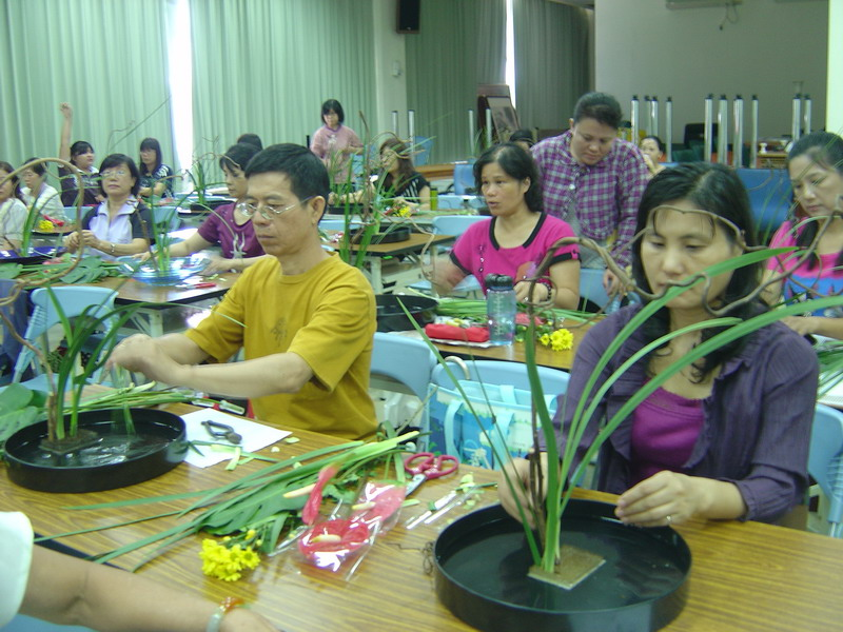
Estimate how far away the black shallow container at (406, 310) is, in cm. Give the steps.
Edge pixels: (376, 311), (436, 309)
Real size parallel to the image plane ≈ 19.7 cm
Apparent size = sqrt((436 - 376)^2 + (311 - 309)^2) = 60 px
Focal length ≈ 850 px
Distance from the camera = focal length * real size / apparent size = 850 * 19.7 / 60 = 279.1 cm
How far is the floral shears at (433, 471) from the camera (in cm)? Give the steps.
Edge pixels: (405, 489), (459, 461)
Real size parallel to the image plane ≈ 11.0 cm
Apparent size = sqrt((459 - 405)^2 + (489 - 461)^2) = 61 px
Distance from the camera = focal length * real size / apparent size = 850 * 11.0 / 61 = 153.3 cm
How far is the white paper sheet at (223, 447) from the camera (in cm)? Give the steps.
Edge pixels: (186, 462), (289, 431)
Real size parallel to the image plane ≈ 22.2 cm
Apparent size = sqrt((289 - 186)^2 + (462 - 431)^2) = 108 px
Distance from the camera = focal length * real size / apparent size = 850 * 22.2 / 108 = 174.7 cm
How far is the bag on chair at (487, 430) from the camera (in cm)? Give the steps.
Edge pixels: (428, 425), (532, 425)
Real size parallel to the image plane ≈ 22.5 cm
Apparent size = 532 - 428 = 104 px
Distance from the camera = focal length * real size / apparent size = 850 * 22.5 / 104 = 183.9 cm
